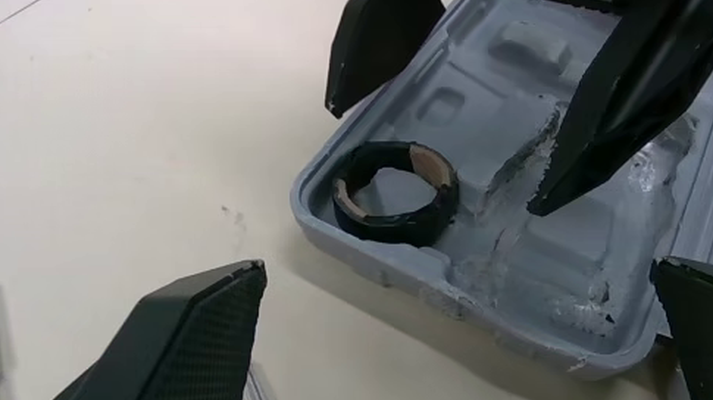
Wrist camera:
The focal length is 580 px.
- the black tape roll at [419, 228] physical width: 4.3 centimeters.
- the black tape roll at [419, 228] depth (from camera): 18.8 centimeters.
